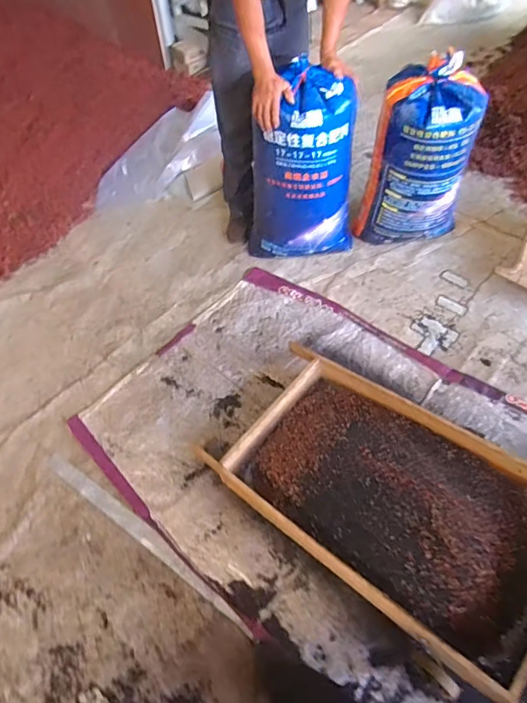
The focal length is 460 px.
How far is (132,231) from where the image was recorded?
1976mm

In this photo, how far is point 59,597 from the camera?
3.986 feet

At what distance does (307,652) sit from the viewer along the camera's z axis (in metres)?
1.107

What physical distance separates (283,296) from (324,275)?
0.194 m

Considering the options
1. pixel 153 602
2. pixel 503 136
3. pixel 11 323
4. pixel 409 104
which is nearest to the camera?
pixel 153 602

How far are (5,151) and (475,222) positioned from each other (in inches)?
83.95

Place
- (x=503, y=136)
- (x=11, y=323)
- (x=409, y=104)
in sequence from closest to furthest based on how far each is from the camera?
(x=409, y=104) < (x=11, y=323) < (x=503, y=136)

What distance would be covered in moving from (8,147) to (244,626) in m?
2.241

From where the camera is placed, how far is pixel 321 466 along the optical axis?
4.183ft

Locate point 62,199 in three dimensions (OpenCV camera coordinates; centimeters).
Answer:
(-90.5, -68.4, 204.9)

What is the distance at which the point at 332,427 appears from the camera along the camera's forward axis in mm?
1345

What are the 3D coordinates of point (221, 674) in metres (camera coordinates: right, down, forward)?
(-0.101, 0.779, 1.101)

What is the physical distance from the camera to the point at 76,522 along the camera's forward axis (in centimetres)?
132.1

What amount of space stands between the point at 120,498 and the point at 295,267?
43.34 inches

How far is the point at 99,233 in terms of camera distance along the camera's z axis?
6.485ft

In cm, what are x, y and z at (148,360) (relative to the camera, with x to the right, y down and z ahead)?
(-41.1, 3.2, 163.3)

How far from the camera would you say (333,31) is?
1.366 m

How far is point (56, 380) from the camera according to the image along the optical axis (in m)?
1.603

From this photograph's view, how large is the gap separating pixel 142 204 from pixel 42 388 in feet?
3.062

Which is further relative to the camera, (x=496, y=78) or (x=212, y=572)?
(x=496, y=78)

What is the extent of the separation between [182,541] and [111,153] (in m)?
1.801

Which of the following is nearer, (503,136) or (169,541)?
(169,541)

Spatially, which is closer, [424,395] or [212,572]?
[212,572]
